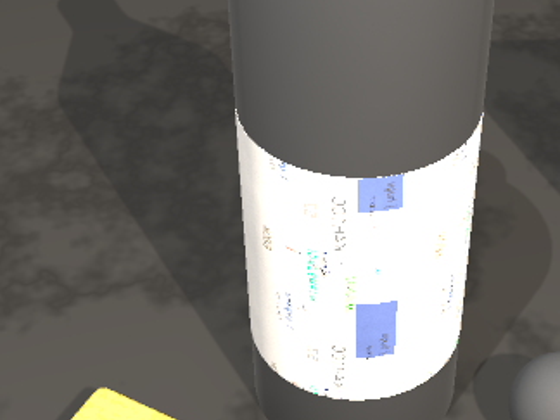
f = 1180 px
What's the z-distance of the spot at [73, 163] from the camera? 638 mm
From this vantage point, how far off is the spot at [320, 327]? 438 mm
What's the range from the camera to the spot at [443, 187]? 400 mm
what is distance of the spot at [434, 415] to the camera 491 mm
